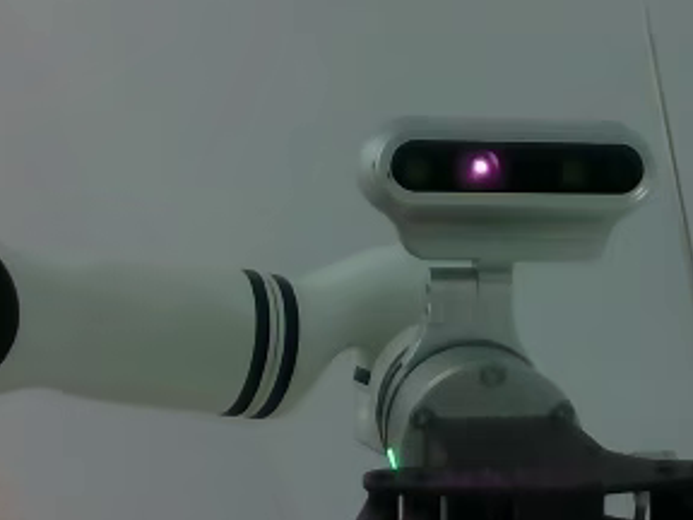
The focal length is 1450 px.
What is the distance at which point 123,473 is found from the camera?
815 millimetres

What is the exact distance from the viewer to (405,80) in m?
0.77

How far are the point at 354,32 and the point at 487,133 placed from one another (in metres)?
0.30

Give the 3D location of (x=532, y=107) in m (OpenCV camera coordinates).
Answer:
(0.098, -0.081, 0.764)

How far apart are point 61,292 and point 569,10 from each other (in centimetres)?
35.2

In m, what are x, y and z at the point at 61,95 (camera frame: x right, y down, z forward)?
(-0.151, -0.088, 0.806)

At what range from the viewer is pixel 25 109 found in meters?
0.81

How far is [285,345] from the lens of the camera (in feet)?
1.87

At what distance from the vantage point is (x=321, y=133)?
30.86 inches

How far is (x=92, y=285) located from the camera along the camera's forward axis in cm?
52.6

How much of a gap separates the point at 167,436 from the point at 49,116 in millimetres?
183

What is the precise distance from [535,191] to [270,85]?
32.3cm

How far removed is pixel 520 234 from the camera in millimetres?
510

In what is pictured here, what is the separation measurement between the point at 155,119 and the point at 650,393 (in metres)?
0.30

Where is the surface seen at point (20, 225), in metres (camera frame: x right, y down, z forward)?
(-0.174, -0.018, 0.814)

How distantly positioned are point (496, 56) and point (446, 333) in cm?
27.4

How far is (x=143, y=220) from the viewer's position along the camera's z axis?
80.3 centimetres

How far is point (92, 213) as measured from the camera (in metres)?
0.81
